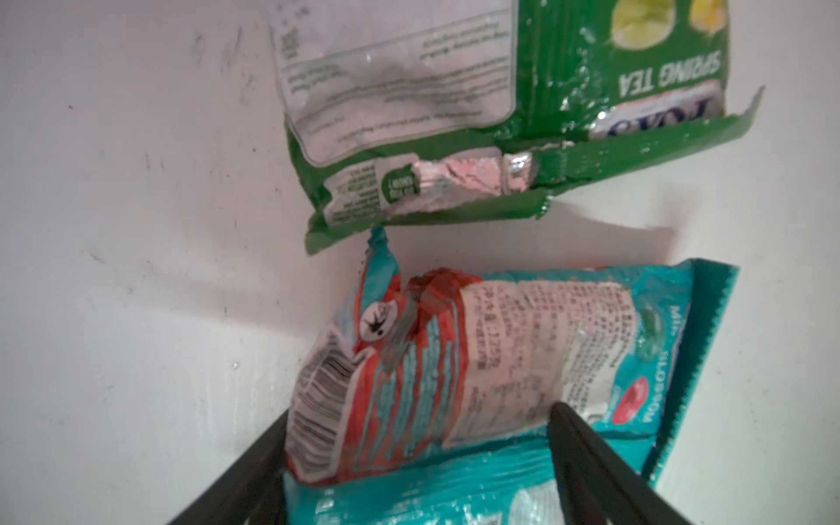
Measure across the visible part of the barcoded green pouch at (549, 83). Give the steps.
Actual size ≈ 12.1 cm
Opposite edges: (286, 127), (729, 54)
Size in pixels = sqrt((729 - 286)^2 + (127 - 54)^2) = 449 px
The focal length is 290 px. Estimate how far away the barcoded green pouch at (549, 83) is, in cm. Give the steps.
Depth = focal length * actual size / size in pixels = 290 * 12.1 / 449 = 7.8 cm
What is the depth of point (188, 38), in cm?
9.0
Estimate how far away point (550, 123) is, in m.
0.079
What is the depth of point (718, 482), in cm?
14.1
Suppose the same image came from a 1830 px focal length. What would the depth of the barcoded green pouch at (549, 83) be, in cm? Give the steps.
Depth = focal length * actual size / size in pixels = 1830 * 12.1 / 449 = 49.3 cm
